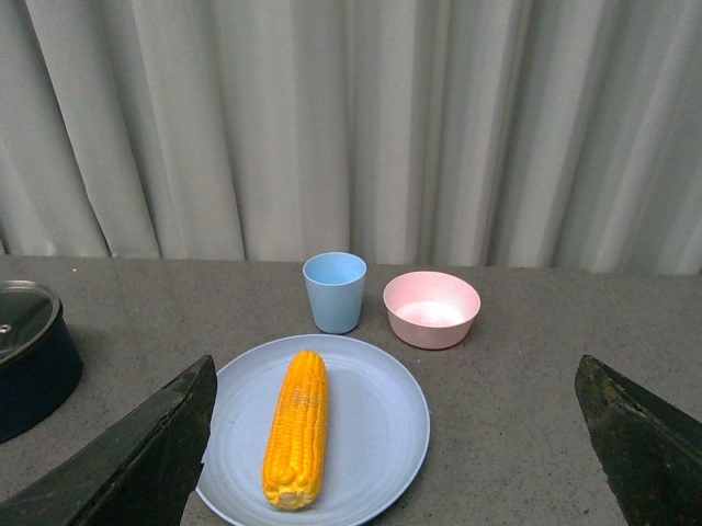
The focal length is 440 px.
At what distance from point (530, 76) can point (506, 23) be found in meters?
0.089

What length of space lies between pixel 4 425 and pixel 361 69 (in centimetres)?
57.1

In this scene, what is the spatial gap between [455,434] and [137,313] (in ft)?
1.454

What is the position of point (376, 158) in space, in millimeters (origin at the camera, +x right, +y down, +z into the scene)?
(37, -161, 638)

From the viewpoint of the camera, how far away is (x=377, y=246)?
0.713m

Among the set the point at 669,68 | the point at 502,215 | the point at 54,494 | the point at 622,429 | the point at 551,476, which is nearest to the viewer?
the point at 54,494

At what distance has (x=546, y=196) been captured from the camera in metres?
0.649

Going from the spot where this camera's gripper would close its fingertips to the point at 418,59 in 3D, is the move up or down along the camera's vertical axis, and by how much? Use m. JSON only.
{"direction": "up", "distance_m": 0.292}

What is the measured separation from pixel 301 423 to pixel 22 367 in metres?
0.277

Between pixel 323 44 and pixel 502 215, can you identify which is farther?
pixel 502 215

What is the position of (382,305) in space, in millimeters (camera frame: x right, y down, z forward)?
(43, 52, 616)

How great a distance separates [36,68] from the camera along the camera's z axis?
1.899ft

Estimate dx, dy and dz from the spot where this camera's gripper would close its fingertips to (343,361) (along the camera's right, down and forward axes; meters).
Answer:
(-0.017, 0.082, 0.395)

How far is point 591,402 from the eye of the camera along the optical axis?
9.3 centimetres

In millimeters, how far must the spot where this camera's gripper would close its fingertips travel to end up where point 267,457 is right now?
295

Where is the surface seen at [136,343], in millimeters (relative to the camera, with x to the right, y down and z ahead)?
(-270, 95, 546)

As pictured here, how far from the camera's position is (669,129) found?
0.593 metres

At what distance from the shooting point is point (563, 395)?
18.34 inches

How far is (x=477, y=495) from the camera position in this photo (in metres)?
0.368

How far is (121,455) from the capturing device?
68mm

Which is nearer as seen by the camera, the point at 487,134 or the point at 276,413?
the point at 276,413

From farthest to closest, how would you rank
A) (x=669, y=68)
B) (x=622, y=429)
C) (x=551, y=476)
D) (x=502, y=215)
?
(x=502, y=215) > (x=669, y=68) > (x=551, y=476) > (x=622, y=429)

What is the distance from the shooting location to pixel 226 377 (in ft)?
1.493

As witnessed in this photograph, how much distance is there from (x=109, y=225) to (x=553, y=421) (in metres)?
0.679

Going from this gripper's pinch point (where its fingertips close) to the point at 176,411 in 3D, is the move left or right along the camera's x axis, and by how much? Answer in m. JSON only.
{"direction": "left", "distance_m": 0.040}

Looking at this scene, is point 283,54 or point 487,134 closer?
point 283,54

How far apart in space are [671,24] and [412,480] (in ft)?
1.958
